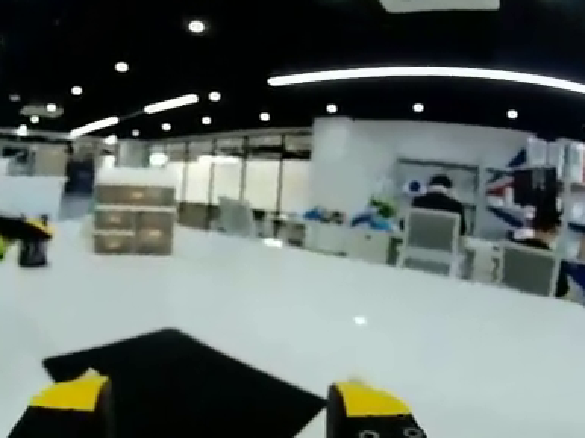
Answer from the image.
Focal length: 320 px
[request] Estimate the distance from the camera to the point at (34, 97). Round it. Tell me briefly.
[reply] 419 cm or so.
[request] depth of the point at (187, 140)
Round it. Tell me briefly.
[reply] Estimated at 576 cm.
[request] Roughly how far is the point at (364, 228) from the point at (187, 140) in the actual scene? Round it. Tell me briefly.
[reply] Estimated: 414 cm.
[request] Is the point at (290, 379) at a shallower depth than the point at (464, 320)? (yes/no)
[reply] Yes.
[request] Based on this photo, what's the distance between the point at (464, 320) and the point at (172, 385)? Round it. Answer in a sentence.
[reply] I'd say 58 cm.
